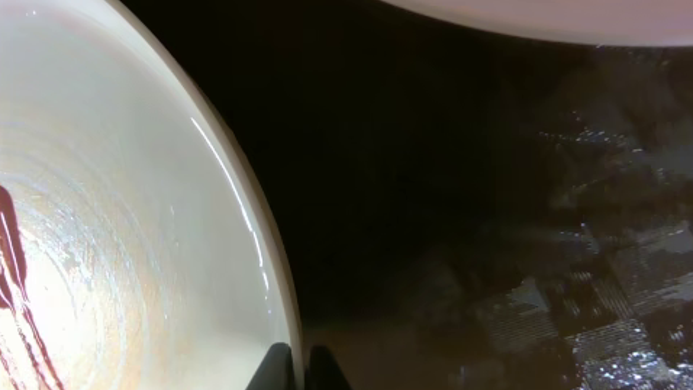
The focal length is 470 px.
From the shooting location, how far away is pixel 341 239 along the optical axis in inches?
4.04

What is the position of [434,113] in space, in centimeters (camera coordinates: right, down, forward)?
(1.6, -1.5, 9.0)

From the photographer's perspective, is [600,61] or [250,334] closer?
[600,61]

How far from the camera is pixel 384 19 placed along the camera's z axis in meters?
0.088

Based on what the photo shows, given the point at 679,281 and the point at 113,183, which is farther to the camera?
the point at 113,183

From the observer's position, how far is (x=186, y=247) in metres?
0.106

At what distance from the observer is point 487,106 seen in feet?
0.286

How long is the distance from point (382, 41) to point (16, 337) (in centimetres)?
12.9

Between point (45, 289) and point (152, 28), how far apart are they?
77 millimetres

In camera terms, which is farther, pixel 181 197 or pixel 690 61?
pixel 181 197

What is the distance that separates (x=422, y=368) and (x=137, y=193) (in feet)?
0.251

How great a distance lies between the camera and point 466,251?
95mm

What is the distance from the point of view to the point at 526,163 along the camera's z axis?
8.8 cm

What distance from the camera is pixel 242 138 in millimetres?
103

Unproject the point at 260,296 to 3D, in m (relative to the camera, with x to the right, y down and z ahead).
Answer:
(-0.019, 0.023, 0.103)

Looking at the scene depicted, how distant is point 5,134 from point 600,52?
0.134 meters

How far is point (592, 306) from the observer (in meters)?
0.091

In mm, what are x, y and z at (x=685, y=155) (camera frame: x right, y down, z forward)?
(54, -6, 81)

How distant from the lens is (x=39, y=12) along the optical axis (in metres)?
0.102
